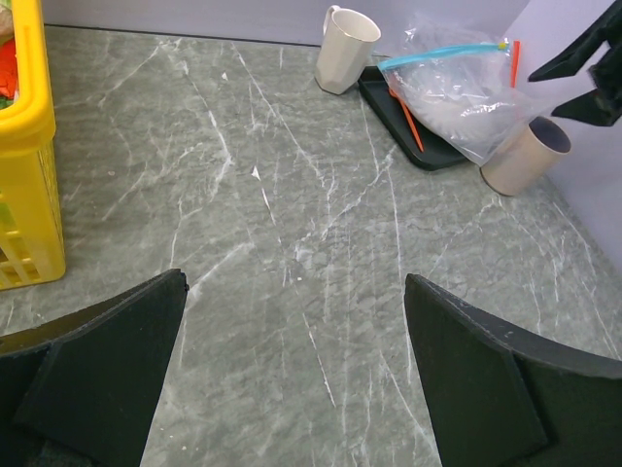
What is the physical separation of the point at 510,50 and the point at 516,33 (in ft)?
0.145

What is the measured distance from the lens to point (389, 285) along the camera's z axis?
1.628ft

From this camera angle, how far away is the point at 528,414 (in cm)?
6.5

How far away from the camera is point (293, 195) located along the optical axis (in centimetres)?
52.4

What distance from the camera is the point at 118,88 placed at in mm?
522

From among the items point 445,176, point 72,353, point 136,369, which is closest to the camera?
point 72,353

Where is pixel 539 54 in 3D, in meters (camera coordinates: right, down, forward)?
(0.480, -0.377, 0.784)

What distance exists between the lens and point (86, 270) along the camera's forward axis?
0.386 m

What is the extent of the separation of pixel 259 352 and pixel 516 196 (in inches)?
21.70

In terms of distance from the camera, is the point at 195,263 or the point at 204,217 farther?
the point at 204,217

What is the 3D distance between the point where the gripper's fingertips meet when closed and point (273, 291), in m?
0.297

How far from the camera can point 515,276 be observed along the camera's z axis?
0.579 m

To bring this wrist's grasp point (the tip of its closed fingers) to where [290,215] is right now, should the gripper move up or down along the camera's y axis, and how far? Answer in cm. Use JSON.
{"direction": "up", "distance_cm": 4.5}

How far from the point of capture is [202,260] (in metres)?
0.432

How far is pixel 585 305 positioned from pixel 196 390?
1.959 feet

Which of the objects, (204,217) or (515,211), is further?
(515,211)

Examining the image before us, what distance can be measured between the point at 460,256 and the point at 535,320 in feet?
0.462

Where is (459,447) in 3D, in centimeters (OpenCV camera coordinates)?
(3.7, 5.3, 9.4)

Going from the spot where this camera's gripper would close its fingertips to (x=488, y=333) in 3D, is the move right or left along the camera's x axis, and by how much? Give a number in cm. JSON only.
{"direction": "right", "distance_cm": 4.7}

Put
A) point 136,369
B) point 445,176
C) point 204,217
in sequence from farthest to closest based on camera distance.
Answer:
point 445,176 → point 204,217 → point 136,369

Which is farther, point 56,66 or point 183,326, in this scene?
point 56,66

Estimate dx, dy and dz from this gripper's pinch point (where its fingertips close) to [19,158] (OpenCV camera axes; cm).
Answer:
(-15.6, -6.1, 6.1)

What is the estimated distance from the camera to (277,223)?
19.32 inches

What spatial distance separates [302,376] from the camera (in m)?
0.401

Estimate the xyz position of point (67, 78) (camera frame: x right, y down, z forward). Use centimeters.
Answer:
(-32.4, -21.1, 50.3)

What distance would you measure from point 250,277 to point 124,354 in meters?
0.340

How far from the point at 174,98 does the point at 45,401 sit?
546 mm
